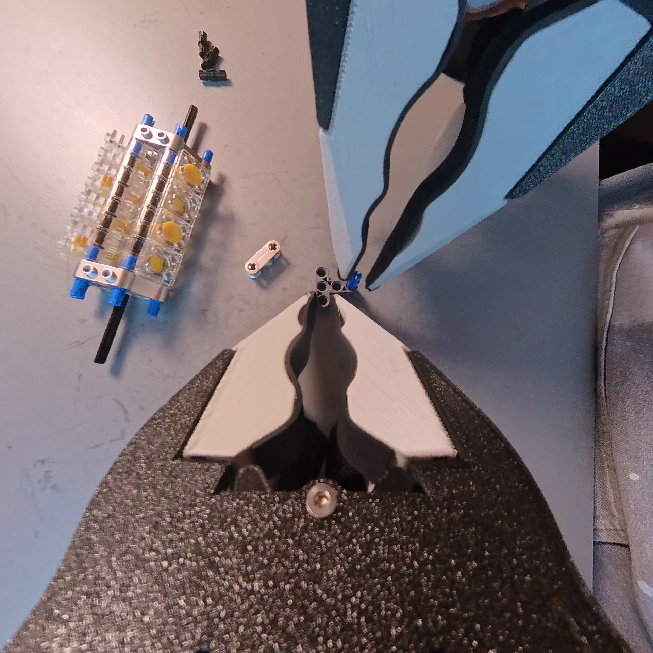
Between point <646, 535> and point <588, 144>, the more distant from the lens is point <646, 535>.
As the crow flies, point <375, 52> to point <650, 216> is 241 mm.
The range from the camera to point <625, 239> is 168 mm.
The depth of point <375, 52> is 69 mm.
